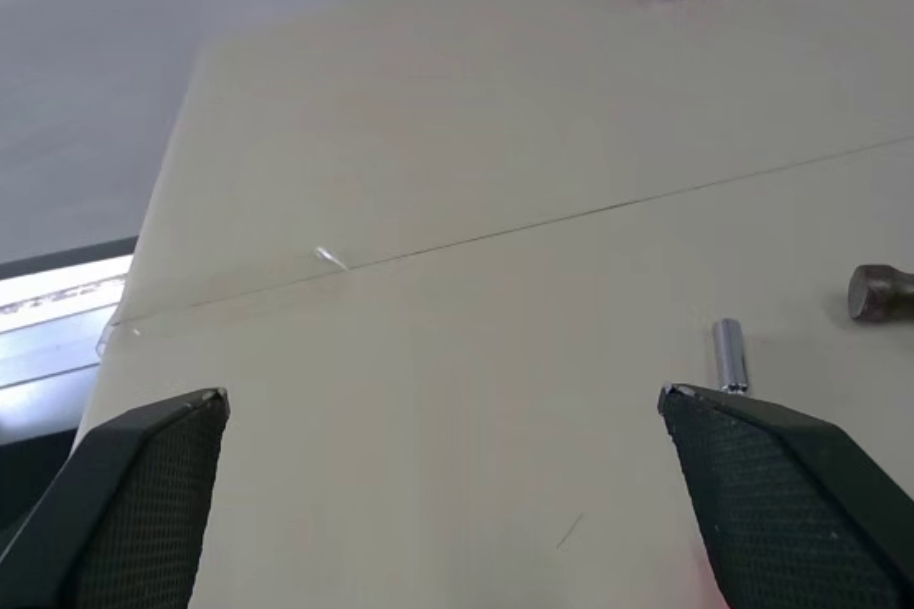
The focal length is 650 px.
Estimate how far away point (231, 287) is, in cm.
37.1
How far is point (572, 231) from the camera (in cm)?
33.1
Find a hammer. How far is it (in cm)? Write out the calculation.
Position in the image: (883, 292)
Edges: (886, 265), (886, 320)
Span in pixels = 320 - 265 = 55 px
Real span ~ 2.0 cm
Depth = focal length * real span / span in pixels = 650 * 2.0 / 55 = 23.6 cm
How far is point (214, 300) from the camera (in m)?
0.366
